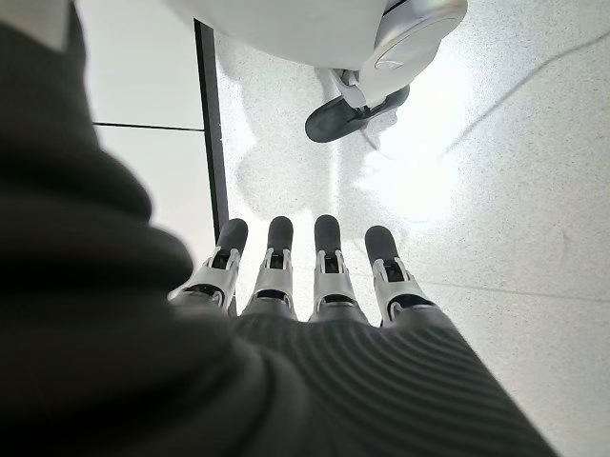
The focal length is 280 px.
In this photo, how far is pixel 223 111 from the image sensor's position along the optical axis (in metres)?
0.591

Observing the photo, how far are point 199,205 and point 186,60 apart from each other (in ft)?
0.799

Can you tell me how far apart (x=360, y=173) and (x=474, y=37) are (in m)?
0.259

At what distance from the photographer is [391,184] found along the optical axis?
0.530 m

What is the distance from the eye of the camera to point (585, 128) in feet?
1.357

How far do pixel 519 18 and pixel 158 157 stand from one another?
1.871 feet

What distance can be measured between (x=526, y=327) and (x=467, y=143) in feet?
1.165

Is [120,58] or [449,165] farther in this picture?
[449,165]

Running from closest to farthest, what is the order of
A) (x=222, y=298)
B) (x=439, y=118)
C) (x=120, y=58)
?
(x=222, y=298), (x=120, y=58), (x=439, y=118)

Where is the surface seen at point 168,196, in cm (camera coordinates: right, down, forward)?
(-18.1, -5.5, 45.7)

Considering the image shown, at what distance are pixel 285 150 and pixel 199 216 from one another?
215mm

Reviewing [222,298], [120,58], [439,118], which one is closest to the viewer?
[222,298]

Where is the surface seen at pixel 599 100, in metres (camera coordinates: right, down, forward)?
(0.464, -0.189, 0.398)

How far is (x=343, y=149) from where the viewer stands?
0.539 m

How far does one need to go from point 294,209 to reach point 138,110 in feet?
1.088

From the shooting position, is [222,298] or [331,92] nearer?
[222,298]

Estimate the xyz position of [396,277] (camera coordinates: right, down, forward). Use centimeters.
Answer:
(3.9, 1.6, 9.7)

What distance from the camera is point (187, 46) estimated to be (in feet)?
1.563

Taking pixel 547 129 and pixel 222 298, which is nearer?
pixel 222 298

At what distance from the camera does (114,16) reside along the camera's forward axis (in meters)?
0.353

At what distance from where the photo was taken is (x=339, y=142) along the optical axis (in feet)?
1.766

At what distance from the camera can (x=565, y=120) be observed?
0.419m

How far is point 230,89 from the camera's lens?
1.879 ft
